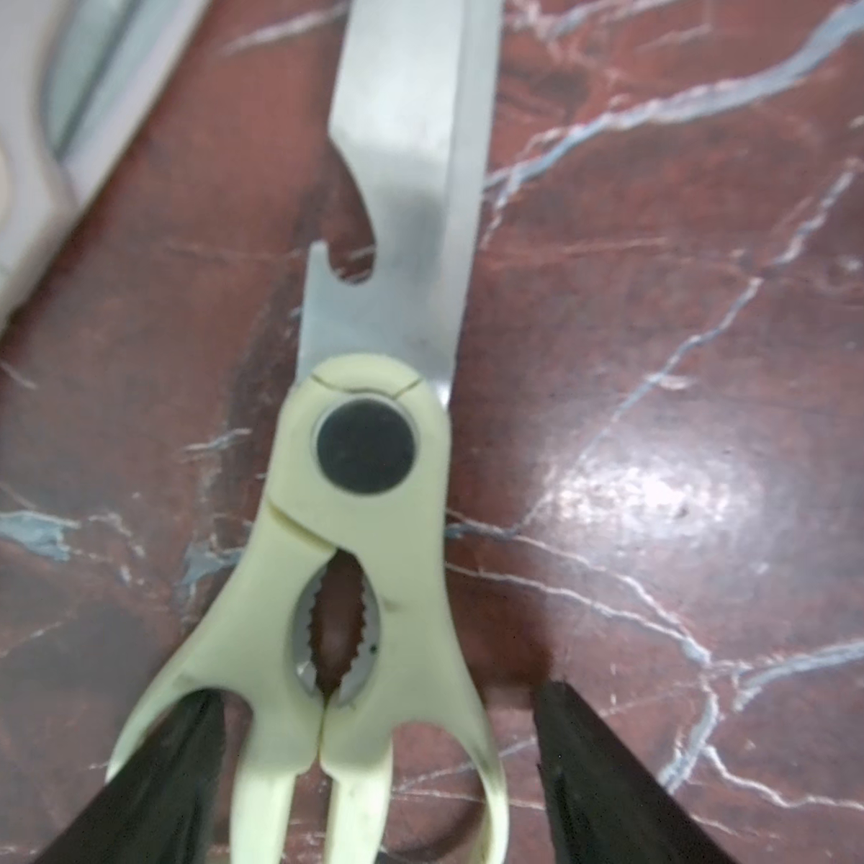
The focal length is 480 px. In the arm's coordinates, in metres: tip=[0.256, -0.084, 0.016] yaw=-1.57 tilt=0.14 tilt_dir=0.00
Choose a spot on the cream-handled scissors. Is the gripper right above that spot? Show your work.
Cream-handled scissors: at (362, 442)
Where the gripper would land: (379, 702)
Gap right in the picture ≈ -0.002 m
Gap up in the picture ≈ 0.055 m
Picture right, in the arm's axes = (cos(yaw), sin(yaw)) = (cos(-1.57), sin(-1.57)) = (0.001, -1.000)
Picture up, in the arm's axes = (-sin(yaw), cos(yaw)) = (1.000, 0.001)
Move = gap right · picture right + gap up · picture up = -0.002 · (0.001, -1.000) + 0.055 · (1.000, 0.001) = (0.055, 0.002) m
New position = tip + move = (0.256, -0.084) + (0.055, 0.002) = (0.311, -0.082) m
Length of the move = √(0.055² + 0.002²) = 0.055 m
Lined up (within 0.02 m)? 0.055 ≥ 0.02, so no
